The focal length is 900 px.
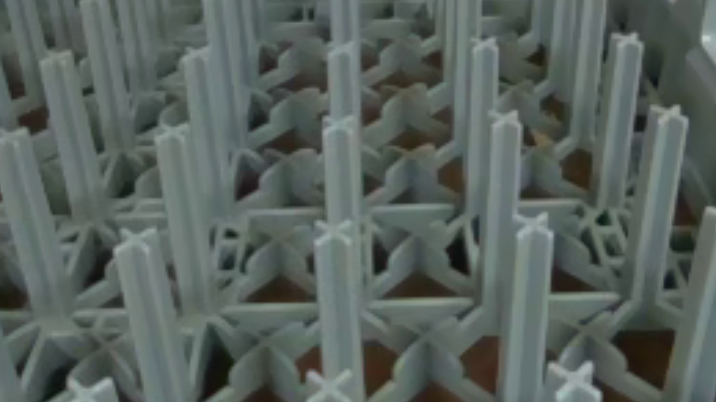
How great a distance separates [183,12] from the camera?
0.533 meters

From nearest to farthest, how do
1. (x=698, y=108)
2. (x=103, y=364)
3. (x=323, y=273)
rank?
(x=323, y=273) → (x=103, y=364) → (x=698, y=108)

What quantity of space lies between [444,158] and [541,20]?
0.441ft

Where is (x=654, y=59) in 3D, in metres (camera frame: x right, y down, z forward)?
(0.152, -0.073, 0.450)

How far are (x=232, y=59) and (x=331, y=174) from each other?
109 mm

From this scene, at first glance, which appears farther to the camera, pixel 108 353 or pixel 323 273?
pixel 108 353

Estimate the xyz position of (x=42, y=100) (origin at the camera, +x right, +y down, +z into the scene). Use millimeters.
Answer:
(-162, -52, 462)

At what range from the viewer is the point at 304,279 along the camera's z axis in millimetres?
346

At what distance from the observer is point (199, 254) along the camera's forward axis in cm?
31.2

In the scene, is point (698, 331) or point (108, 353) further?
point (108, 353)

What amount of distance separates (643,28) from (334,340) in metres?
0.292

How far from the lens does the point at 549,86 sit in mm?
452

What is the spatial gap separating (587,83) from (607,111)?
56 millimetres

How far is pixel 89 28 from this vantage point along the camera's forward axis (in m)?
0.376

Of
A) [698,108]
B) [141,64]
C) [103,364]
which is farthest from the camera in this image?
[141,64]

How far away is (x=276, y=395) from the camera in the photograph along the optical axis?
311 mm

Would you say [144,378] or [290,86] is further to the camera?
[290,86]

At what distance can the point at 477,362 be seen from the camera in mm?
321

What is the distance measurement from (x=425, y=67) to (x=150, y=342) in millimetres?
251

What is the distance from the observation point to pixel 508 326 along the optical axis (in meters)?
0.261

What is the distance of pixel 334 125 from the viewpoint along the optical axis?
0.343 metres

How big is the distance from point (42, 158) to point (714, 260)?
12.25 inches

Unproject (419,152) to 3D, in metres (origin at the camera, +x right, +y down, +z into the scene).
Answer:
(0.028, -0.022, 0.393)
